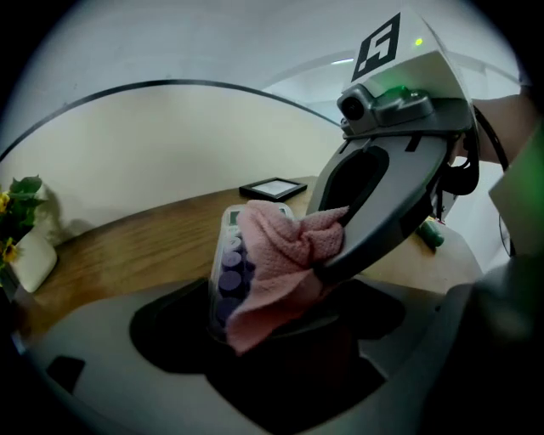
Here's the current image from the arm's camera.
What is the Euclidean distance between the calculator @ (x=226, y=255) and the surface at (x=284, y=227)? Round it.
~4 centimeters
Now find how far the surface at (x=212, y=155) is from the surface at (x=272, y=257). Round it.
~29 centimeters
Give me the depth of the cloth @ (x=280, y=255). Round it.
~7 centimeters
For the log: distance between the surface at (x=264, y=192) and the cloth @ (x=280, y=255)? Round it.
~22 centimeters
Compare the depth of the surface at (x=222, y=182) and the calculator @ (x=226, y=255). Which is farther?
the surface at (x=222, y=182)
